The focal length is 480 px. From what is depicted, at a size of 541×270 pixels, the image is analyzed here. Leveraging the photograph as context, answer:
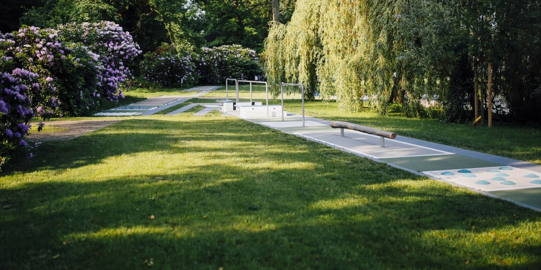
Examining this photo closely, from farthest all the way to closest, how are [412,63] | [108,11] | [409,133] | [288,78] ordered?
[108,11] > [288,78] > [412,63] > [409,133]

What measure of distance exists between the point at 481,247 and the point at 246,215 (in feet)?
6.56

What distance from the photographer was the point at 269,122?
1314 cm

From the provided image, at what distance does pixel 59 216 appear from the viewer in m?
4.49

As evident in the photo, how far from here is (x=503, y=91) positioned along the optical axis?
479 inches

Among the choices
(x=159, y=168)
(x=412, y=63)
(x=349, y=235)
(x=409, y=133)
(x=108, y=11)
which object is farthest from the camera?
(x=108, y=11)

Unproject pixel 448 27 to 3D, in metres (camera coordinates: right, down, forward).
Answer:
(4.33, -2.62, 11.77)

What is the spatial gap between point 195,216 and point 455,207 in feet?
8.33

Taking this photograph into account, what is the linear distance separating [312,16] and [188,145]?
10.2 meters

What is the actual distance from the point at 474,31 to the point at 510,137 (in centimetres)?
303

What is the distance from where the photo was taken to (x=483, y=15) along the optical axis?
39.0ft

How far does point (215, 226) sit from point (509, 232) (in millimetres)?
2483

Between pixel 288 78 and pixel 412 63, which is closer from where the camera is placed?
pixel 412 63

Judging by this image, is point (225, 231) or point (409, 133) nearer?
point (225, 231)

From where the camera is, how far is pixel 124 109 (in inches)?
679

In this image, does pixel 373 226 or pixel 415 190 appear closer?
pixel 373 226

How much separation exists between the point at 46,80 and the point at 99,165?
673cm

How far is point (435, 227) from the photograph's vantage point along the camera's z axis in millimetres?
4251

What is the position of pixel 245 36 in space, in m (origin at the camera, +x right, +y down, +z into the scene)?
(-2.41, -9.67, 47.10)

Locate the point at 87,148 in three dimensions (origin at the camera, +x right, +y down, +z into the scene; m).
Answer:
(-3.20, 0.23, 8.41)

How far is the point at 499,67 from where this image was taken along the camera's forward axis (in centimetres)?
1194

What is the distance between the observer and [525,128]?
1170 centimetres

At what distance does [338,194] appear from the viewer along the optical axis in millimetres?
5334
